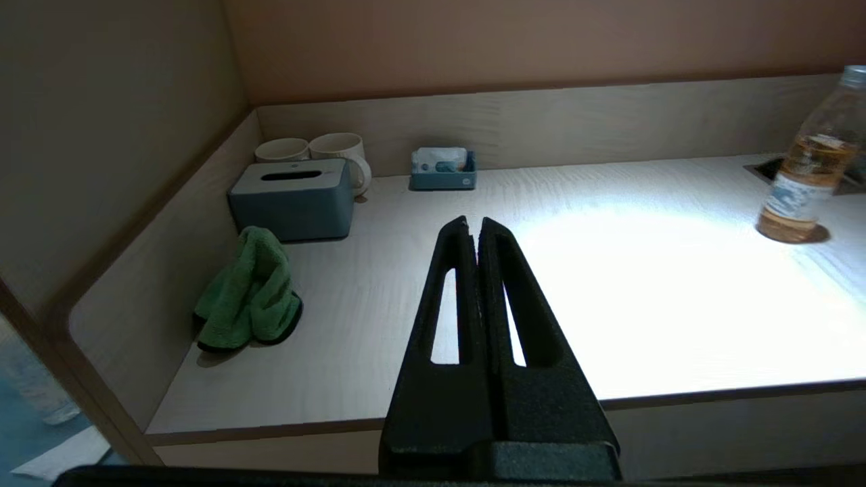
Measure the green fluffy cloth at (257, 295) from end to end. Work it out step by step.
Real size ≈ 12.6 cm
Opposite edges: (223, 351), (284, 253)
Size in pixels = √((284 - 223)² + (351 - 253)²) = 115 px
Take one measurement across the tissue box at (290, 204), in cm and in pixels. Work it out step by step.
Real size ≈ 12.4 cm
Opposite edges: (288, 162), (293, 241)
Size in pixels = √((293 - 288)² + (241 - 162)²) = 79 px
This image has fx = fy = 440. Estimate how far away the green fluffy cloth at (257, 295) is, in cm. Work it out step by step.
Depth = focal length × real size / size in pixels = 440 × 12.6 / 115 = 48.2 cm
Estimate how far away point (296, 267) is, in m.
0.62
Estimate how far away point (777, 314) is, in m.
0.51
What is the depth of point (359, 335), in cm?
51.0
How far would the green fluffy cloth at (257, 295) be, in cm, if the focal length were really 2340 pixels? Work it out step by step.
Depth = focal length × real size / size in pixels = 2340 × 12.6 / 115 = 256.4 cm
